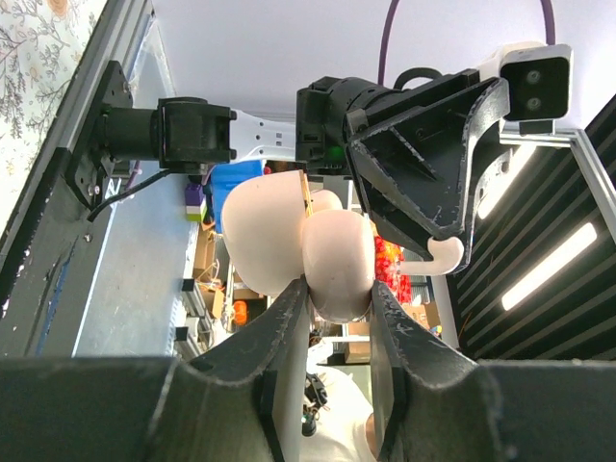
### Tell me if pixel x=428, y=371 is farther away than the charging case @ x=333, y=258. Write 1 for yes and 0 for no.
0

### Let me know the depth of pixel x=209, y=143. Answer in mm. Roughly is fine. Answer in a sentence.
The depth is 498 millimeters.

### What's the 3D distance the charging case @ x=333, y=258 to pixel x=606, y=243 (mm)? Roughly is fine. Answer in a sentence.
It's about 2961 millimeters.

### Has pixel x=511, y=220 got more than 2000 millimeters of space between it and the camera? Write 1 for yes and 0 for no.
1

### Which is the more faraway one, pixel x=117, y=21 or pixel x=606, y=243? Answer in a sentence.
That's pixel x=606, y=243.

